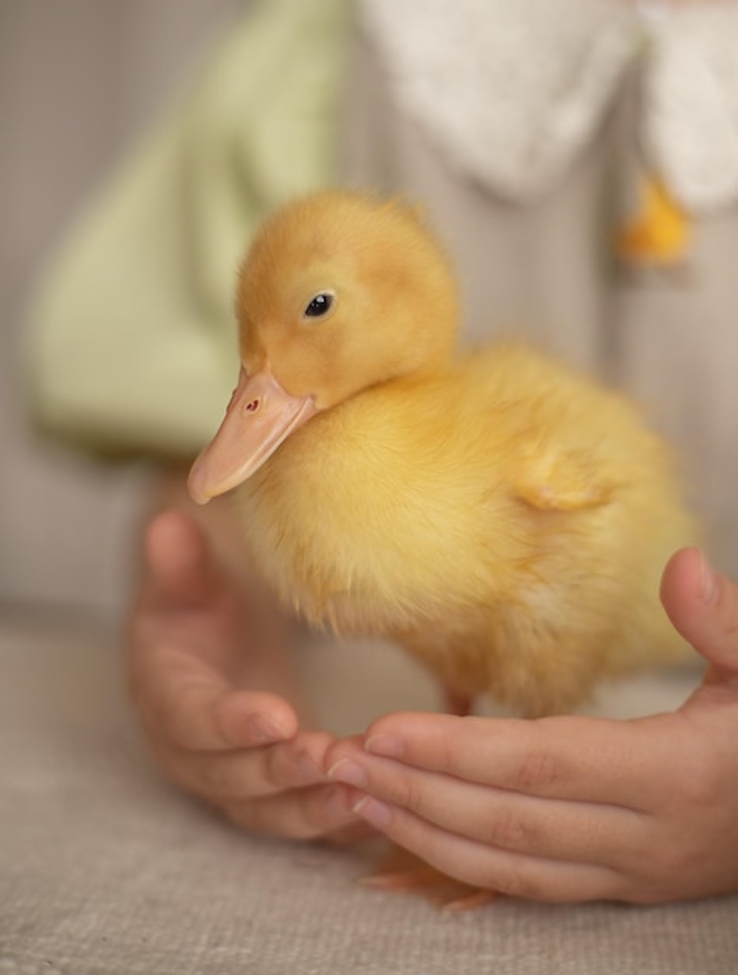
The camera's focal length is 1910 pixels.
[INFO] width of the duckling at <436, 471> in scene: 7 cm
